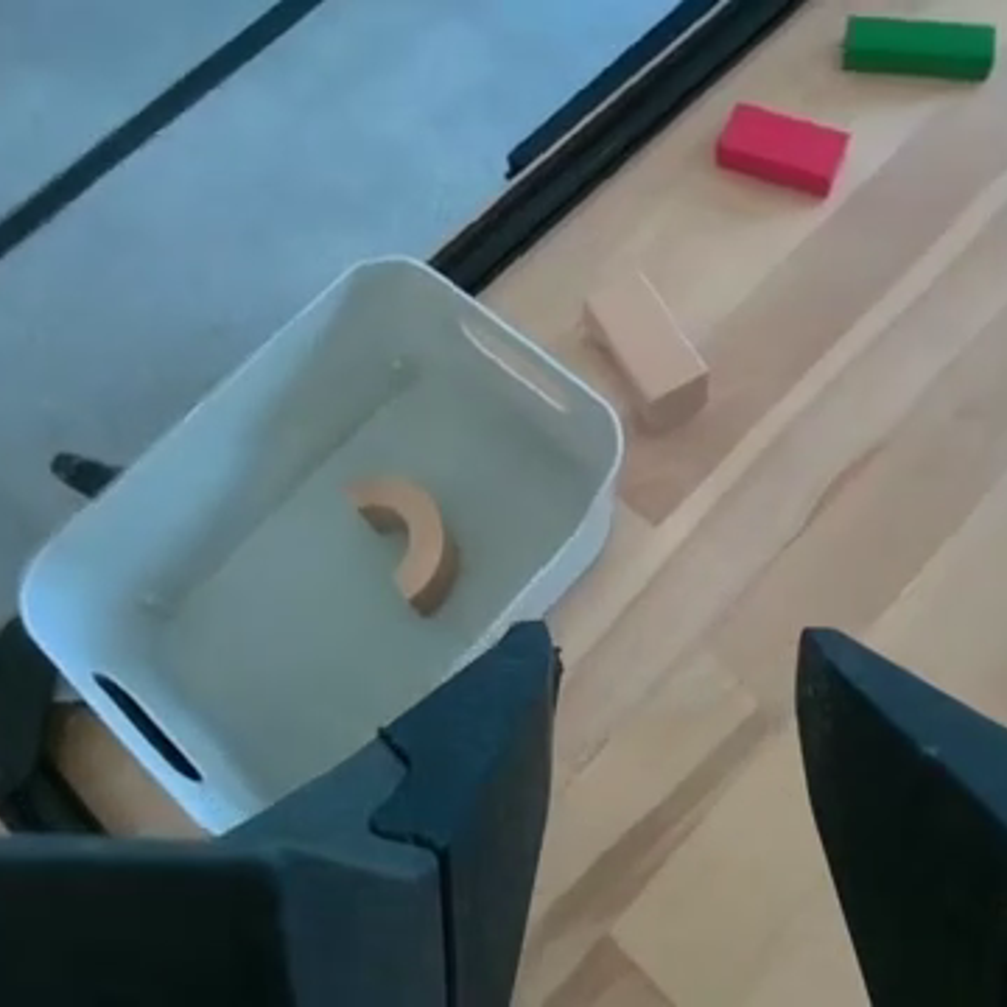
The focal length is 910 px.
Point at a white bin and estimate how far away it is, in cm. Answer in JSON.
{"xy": [225, 625], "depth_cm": 39.0}
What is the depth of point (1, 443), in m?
1.387
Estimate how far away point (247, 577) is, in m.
0.398
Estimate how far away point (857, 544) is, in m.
0.386
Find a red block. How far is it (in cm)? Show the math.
Location: (776, 149)
Edge pixels: (723, 132), (841, 166)
Apparent size = √((841 - 723)² + (166 - 132)²) = 123 px
Physical size ≈ 6.1 cm
Depth = focal length × physical size / apparent size = 910 × 6.1 / 123 = 45.1 cm
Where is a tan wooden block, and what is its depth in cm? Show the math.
Location: (633, 325)
Edge pixels: (610, 283), (686, 417)
Apparent size = √((686 - 610)² + (417 - 283)²) = 154 px
Physical size ≈ 6.9 cm
Depth = focal length × physical size / apparent size = 910 × 6.9 / 154 = 40.8 cm
